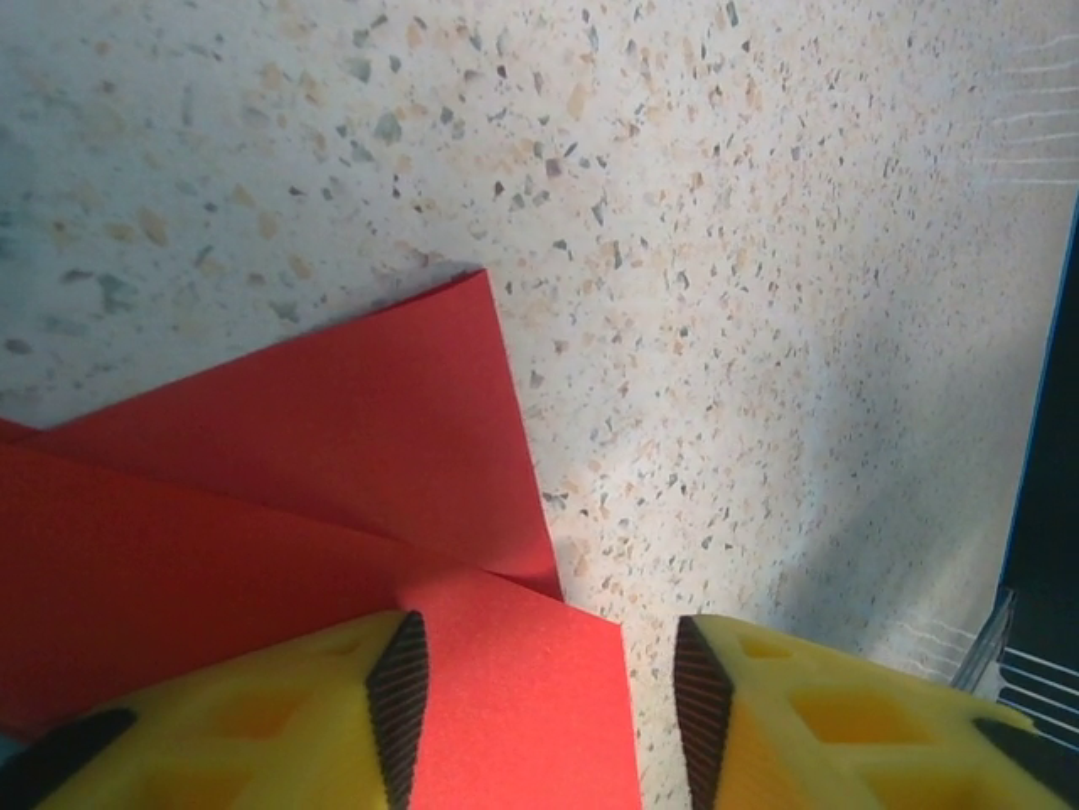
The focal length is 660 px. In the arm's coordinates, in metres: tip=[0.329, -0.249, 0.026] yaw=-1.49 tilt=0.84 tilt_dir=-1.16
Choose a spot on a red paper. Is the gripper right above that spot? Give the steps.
Red paper: pixel (137, 581)
Spot straight below the gripper: (478, 606)
Error right in the image ≈ -0.045 m
Error up in the image ≈ 0.022 m
Image right, in the arm's axes = (cos(yaw), sin(yaw)) = (cos(-1.49), sin(-1.49)) = (0.081, -0.997)
Image up, in the arm's axes = (-sin(yaw), cos(yaw)) = (0.997, 0.081)
Move = error right × image right + error up × image up = -0.045 × (0.081, -0.997) + 0.022 × (0.997, 0.081) = (0.018, 0.047) m
New position = tip + move = (0.329, -0.249) + (0.018, 0.047) = (0.347, -0.202) m
Length of the move = √(0.018² + 0.047²) = 0.050 m
Lined up (within 0.02 m)? 0.050 ≥ 0.02, so no
